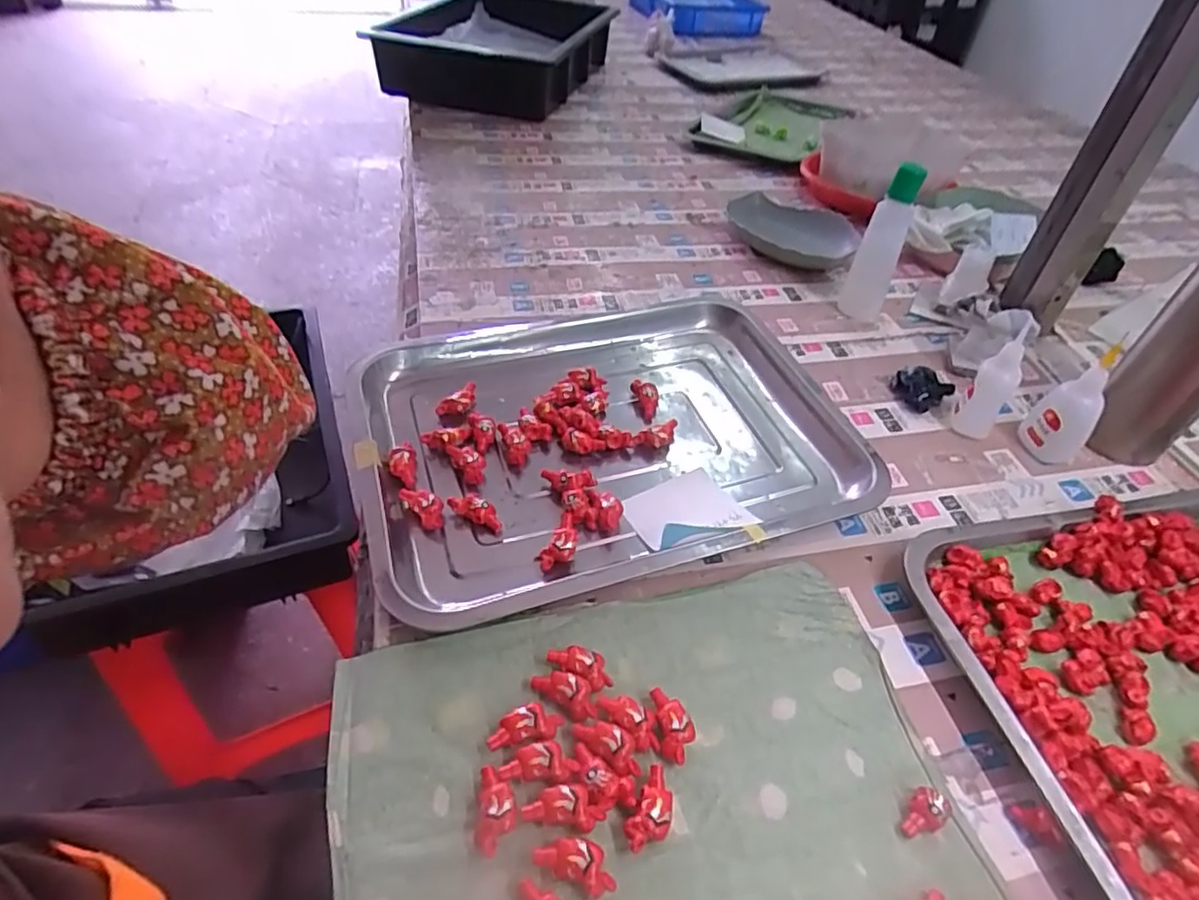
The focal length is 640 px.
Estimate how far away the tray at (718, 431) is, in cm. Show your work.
Endpoints: (371, 581), (868, 441)
Actual span ≈ 38.8 cm
Span in the image = √((868 − 371)² + (581 − 441)²) = 516 px
Distance from the camera = focal length × actual span ÷ span in the image = 640 × 38.8 ÷ 516 = 48.1 cm
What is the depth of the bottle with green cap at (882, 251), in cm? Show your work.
Endpoints: (916, 163), (853, 318)
Actual span ≈ 15.2 cm
Span in the image = √((916 − 853)² + (318 − 163)²) = 167 px
Distance from the camera = focal length × actual span ÷ span in the image = 640 × 15.2 ÷ 167 = 58.3 cm
